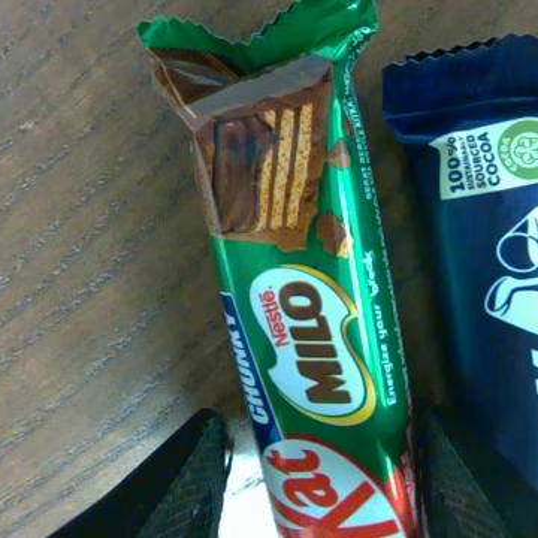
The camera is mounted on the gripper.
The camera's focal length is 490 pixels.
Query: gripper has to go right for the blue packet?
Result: Yes
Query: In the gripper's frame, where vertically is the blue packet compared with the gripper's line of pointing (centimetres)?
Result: Up by 6.3 centimetres
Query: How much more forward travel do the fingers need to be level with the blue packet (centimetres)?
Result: 0.7 centimetres
